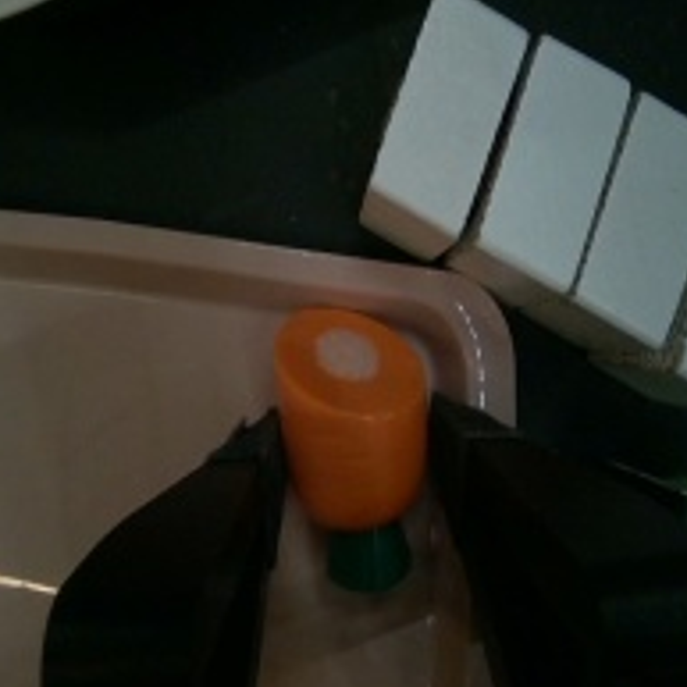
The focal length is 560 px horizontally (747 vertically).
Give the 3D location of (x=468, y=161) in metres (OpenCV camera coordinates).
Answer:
(0.026, -0.028, 0.117)

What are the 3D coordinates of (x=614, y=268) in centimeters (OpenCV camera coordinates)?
(5.7, -1.2, 11.9)

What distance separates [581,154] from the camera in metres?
0.119

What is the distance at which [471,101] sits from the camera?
0.386 feet

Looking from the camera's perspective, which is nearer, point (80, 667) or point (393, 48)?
point (80, 667)

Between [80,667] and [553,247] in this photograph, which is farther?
[553,247]

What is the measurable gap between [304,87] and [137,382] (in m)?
0.073

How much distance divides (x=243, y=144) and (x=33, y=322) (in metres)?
0.064

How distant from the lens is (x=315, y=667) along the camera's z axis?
0.143 meters

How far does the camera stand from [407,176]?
0.382 ft

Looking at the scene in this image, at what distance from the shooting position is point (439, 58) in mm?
118

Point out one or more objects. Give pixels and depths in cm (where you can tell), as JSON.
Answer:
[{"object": "pink board", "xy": [23, 375], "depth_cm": 14.2}, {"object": "small orange carrot", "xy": [350, 411]}]

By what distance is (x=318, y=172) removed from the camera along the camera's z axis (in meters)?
0.148

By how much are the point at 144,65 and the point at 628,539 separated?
5.42 inches

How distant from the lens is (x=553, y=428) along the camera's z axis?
152 mm

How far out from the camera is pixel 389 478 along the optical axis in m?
0.124

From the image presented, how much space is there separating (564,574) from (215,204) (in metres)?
0.107
